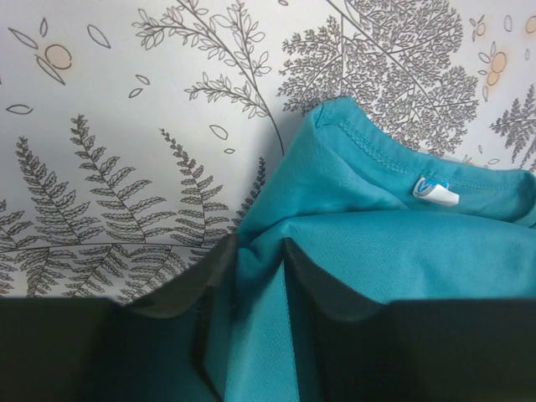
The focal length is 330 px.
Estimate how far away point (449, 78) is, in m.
0.162
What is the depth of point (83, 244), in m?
0.131
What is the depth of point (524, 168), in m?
0.215
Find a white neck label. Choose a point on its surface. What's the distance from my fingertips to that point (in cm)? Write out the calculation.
Where the fingertips would meet: pixel (258, 243), depth ≈ 14.9 cm
White neck label: pixel (435, 191), depth ≈ 17.8 cm
Forward = object depth - fingertip depth = 17.8 - 14.9 = 2.9 cm
Right of the fingertips ≈ 9.6 cm
Down from the fingertips ≈ -2.5 cm
Total distance = sqrt(forward^2 + right^2 + down^2) = sqrt(2.9^2 + 9.6^2 + (-2.5)^2) = 10.3 cm
